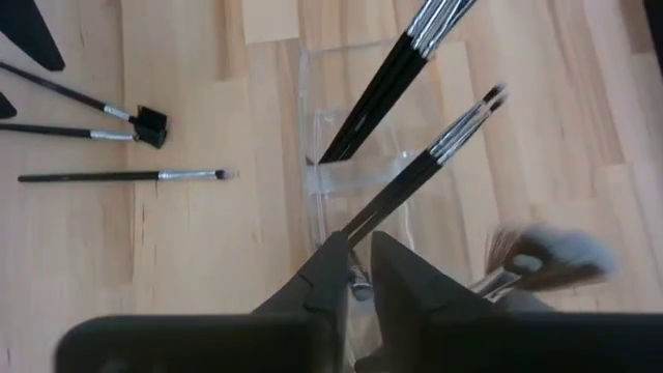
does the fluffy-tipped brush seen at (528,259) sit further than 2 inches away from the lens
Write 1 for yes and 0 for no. 1
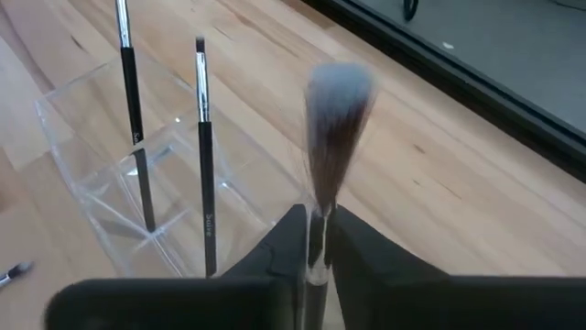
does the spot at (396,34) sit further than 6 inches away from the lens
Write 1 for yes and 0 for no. 1
